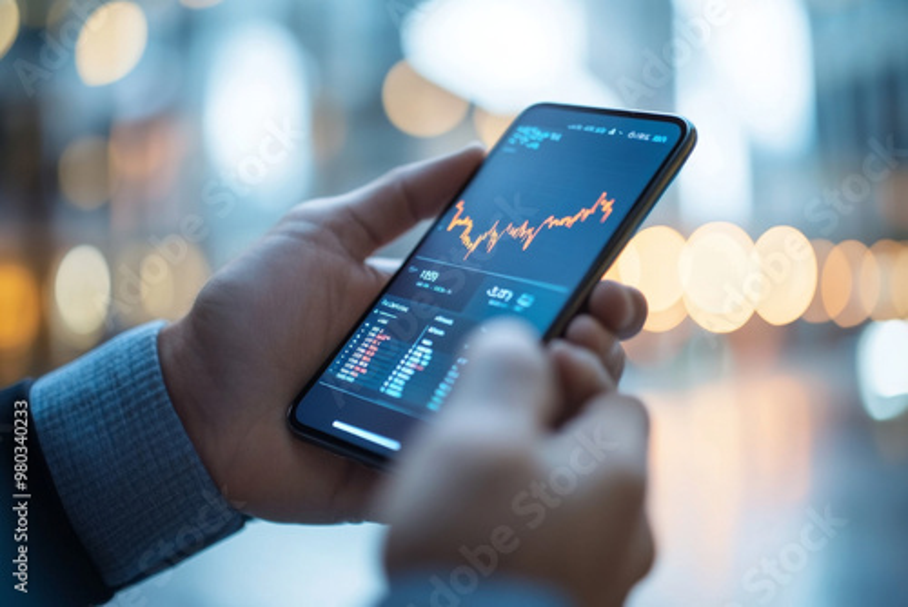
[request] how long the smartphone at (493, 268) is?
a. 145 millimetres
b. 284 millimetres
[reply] a.
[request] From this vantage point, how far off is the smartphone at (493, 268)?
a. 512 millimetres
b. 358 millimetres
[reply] b.
